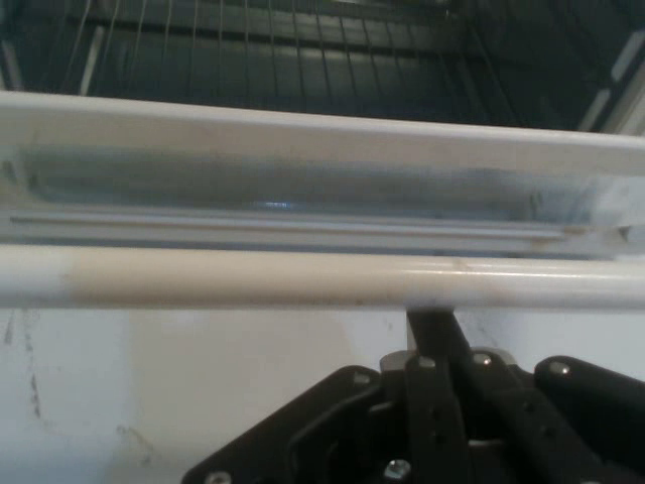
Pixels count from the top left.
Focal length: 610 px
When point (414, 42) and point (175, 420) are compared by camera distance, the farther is point (414, 42).
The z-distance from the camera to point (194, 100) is 0.556m.
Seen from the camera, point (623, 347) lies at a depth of 0.464m.
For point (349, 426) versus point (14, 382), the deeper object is point (14, 382).
